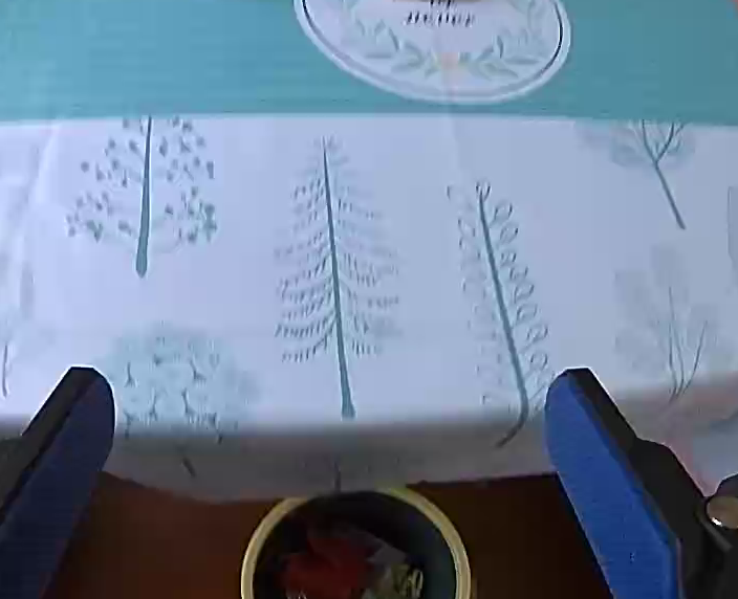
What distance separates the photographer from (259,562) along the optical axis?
0.65 metres

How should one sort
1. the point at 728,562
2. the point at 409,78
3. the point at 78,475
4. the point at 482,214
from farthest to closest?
the point at 409,78
the point at 482,214
the point at 78,475
the point at 728,562

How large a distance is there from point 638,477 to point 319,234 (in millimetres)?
263

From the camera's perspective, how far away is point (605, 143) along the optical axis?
0.39 m

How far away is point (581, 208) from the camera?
1.180 ft

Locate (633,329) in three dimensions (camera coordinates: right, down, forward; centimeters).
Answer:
(14.3, 1.9, 32.8)

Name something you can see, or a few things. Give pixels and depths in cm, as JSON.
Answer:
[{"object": "desk", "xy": [221, 233], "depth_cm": 32.9}]

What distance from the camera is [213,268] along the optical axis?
320 mm

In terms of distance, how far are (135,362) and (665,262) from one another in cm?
29.3

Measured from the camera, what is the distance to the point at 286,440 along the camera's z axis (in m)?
0.29

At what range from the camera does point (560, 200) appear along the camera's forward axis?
36.0 cm

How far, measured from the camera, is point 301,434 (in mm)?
291

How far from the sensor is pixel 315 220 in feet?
1.11

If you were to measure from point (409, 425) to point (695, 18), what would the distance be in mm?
427

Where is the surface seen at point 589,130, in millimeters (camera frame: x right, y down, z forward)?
(144, -105, 389)

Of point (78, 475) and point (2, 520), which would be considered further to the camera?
point (78, 475)

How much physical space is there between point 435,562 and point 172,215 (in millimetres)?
558

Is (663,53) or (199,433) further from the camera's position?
(663,53)
